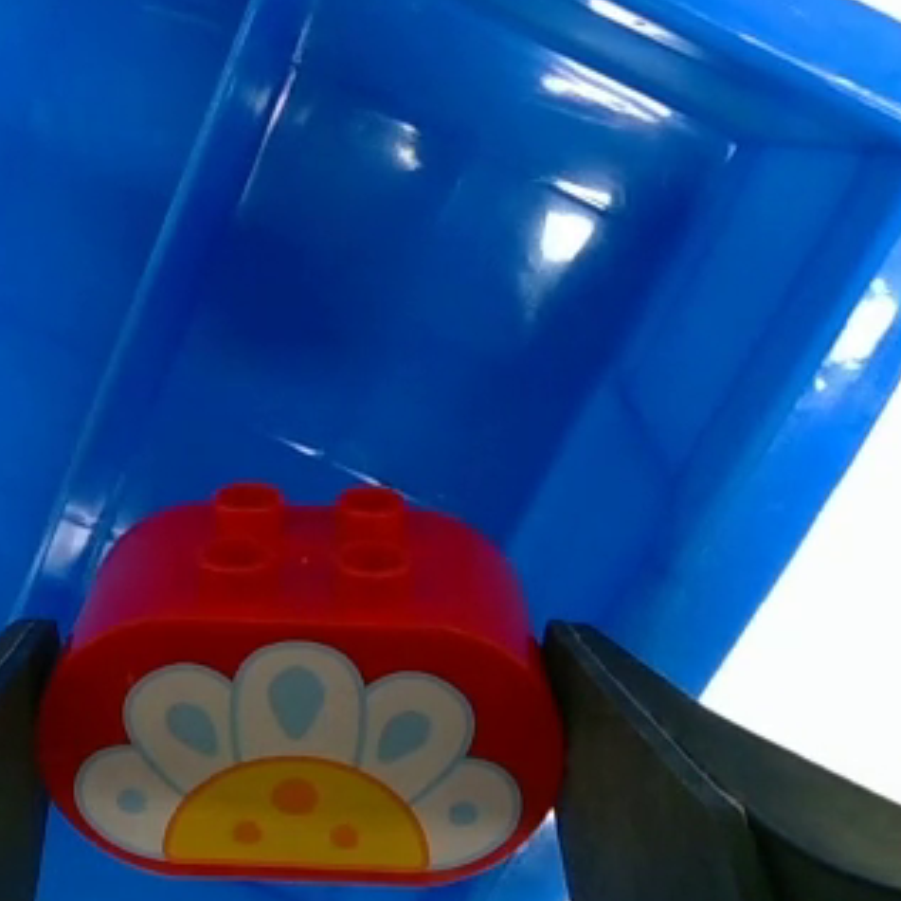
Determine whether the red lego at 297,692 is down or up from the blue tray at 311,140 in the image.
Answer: down
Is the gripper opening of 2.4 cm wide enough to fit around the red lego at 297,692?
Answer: no
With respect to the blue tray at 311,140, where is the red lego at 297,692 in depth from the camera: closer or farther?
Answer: closer
